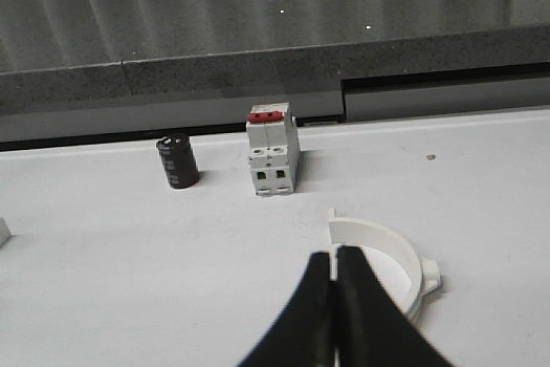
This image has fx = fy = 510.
> What's the minimum gripper opening that fits around the black cylinder?
Maybe 1.1 inches.
> For this image, determine the depth of the breaker at (273, 157).
I'd say 17.9 inches.
> What's the biggest dimension of the black cylinder?
Maybe 2.0 inches.
